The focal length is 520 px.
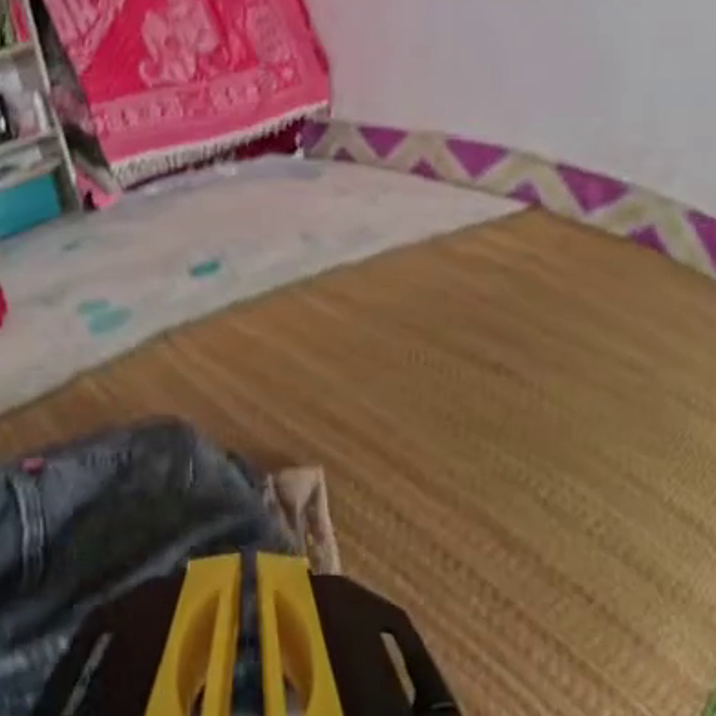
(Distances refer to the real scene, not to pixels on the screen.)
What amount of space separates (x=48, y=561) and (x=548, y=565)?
48.3cm

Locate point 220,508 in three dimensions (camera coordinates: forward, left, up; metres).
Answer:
(0.406, 0.113, -0.120)

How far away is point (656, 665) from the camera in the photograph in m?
0.398

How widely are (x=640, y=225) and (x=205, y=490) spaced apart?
1707 millimetres

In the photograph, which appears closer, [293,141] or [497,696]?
[497,696]

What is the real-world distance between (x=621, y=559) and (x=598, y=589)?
56mm

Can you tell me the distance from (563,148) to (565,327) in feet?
3.565

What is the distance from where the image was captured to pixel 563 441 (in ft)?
2.213

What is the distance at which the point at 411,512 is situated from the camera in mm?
554

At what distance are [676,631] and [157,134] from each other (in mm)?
2180

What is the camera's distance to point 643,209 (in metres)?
1.614

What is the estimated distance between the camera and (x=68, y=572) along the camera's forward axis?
0.350 metres

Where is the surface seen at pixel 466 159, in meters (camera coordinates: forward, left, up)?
(2.014, -0.419, 0.766)

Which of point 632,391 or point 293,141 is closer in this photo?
point 632,391

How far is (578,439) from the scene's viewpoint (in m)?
0.681

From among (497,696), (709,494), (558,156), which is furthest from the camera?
(558,156)

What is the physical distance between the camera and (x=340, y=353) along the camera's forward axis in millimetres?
853

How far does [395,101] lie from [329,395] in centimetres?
177.5

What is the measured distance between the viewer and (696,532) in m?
0.548

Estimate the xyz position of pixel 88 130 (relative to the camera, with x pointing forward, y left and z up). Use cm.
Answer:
(183.5, 94.9, 94.7)

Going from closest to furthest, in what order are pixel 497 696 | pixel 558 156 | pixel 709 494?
pixel 497 696
pixel 709 494
pixel 558 156

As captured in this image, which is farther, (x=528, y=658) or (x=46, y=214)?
(x=46, y=214)

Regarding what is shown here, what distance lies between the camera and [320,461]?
0.622 meters
